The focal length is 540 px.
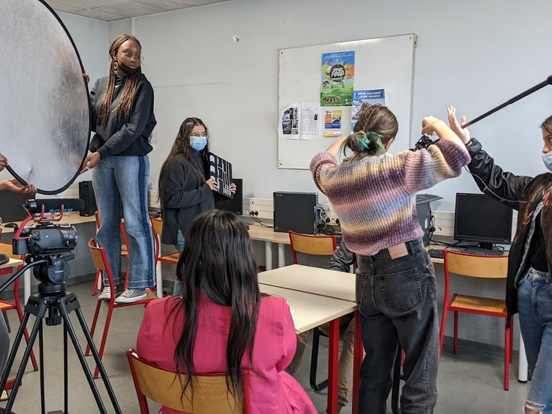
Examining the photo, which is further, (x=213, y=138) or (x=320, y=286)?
(x=213, y=138)

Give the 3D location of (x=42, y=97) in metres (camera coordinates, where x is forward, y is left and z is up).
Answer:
(1.47, 0.63, 0.29)

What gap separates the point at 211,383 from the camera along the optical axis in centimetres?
141

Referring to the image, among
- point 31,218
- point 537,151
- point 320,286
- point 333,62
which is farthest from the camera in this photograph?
point 333,62

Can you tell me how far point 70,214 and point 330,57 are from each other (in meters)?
3.12

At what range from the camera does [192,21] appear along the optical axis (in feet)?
17.1

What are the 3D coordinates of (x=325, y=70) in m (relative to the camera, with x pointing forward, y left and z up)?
(4.39, -0.40, 1.10)

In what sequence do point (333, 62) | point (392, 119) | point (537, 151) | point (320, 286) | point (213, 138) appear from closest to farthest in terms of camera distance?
1. point (392, 119)
2. point (320, 286)
3. point (537, 151)
4. point (333, 62)
5. point (213, 138)

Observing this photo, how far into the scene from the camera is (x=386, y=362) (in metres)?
2.24

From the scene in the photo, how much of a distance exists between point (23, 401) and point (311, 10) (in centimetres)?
349

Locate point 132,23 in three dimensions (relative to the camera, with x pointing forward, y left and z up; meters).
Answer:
(5.67, 1.49, 1.92)

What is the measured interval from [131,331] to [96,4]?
3067mm

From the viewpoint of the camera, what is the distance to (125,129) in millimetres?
2345

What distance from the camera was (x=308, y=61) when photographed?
4478 mm

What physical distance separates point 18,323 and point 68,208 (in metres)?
3.08

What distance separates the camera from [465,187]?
386cm

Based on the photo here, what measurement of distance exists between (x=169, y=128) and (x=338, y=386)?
358cm

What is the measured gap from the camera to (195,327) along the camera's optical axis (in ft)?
4.87

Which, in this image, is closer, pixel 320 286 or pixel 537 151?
pixel 320 286

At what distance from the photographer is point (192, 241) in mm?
1560

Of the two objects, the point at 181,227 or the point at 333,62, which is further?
the point at 333,62

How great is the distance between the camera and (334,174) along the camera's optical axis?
6.93 ft

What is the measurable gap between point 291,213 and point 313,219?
0.72 feet
